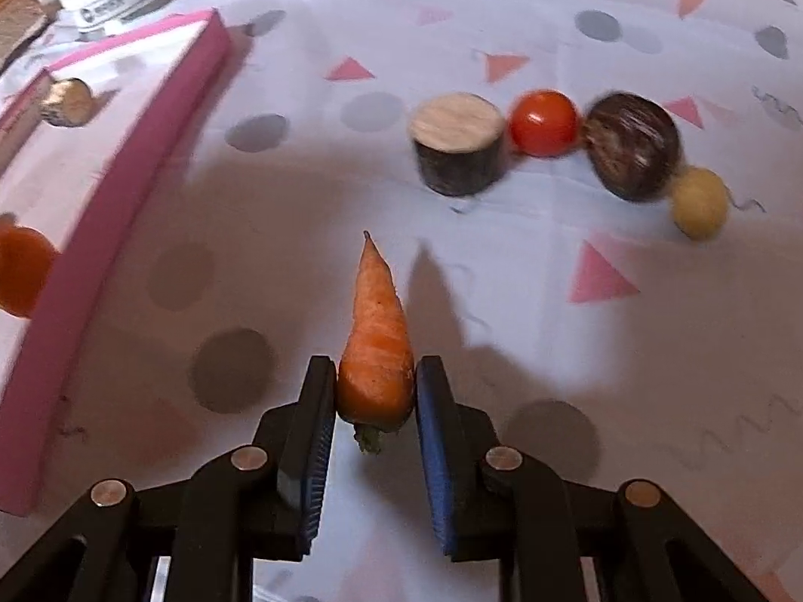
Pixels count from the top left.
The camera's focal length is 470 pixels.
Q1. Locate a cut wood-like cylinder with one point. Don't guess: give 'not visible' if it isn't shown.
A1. <458, 143>

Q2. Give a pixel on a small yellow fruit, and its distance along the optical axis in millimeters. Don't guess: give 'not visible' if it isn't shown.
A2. <699, 202>, 142 millimetres

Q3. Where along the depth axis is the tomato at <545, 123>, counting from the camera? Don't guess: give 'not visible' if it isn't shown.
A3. The photo places the tomato at <545, 123> at a depth of 173 millimetres.

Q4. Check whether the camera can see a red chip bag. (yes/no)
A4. No.

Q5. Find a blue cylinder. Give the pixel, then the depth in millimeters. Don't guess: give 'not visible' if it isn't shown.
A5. not visible

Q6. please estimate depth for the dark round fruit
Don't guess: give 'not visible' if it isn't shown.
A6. Looking through the camera, the dark round fruit is about 151 millimetres away.

